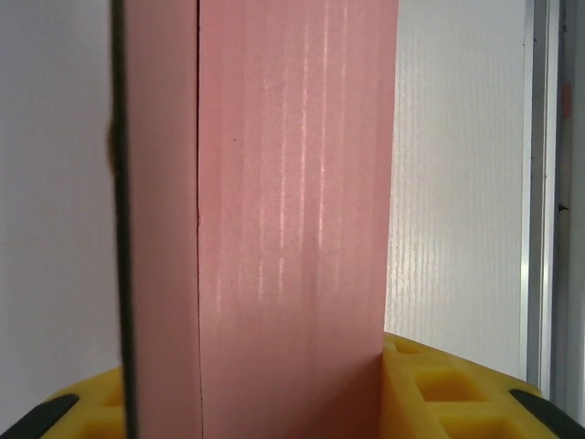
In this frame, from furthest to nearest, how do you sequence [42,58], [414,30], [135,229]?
[414,30] > [42,58] > [135,229]

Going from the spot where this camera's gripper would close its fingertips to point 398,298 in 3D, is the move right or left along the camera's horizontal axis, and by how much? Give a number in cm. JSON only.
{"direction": "right", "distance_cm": 5.4}

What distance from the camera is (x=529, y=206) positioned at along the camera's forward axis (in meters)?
0.196

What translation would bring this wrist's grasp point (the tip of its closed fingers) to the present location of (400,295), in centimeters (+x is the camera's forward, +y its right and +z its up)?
(9.0, 5.5, -0.4)

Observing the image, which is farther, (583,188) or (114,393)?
(583,188)

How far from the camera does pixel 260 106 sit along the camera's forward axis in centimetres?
6.4

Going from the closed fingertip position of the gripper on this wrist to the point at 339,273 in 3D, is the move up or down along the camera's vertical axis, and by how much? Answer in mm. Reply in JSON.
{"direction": "up", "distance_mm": 24}

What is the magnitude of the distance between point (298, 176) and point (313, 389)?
4.2cm

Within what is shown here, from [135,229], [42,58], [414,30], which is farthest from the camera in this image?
[414,30]

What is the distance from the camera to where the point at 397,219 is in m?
0.181

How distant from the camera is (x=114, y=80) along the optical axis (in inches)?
6.19

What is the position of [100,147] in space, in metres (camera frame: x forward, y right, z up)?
(0.158, -0.084, 0.032)

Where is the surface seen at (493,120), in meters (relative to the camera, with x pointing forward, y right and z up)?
(0.187, 0.108, 0.052)

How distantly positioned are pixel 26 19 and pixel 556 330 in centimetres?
30.6

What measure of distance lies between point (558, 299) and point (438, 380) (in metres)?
0.180

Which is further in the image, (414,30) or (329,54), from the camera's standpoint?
(414,30)

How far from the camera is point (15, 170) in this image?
153mm

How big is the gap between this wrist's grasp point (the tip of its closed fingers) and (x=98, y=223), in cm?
11.4

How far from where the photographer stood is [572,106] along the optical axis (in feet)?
0.648

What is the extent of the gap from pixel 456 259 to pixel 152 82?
17.6 centimetres

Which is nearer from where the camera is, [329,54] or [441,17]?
[329,54]

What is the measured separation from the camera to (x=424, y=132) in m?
0.181

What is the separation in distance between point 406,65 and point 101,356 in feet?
0.657

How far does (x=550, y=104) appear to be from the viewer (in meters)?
0.197

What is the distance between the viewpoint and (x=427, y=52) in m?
0.180

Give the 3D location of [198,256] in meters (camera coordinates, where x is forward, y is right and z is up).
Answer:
(0.062, -0.016, -0.006)

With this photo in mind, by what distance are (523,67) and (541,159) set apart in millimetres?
51
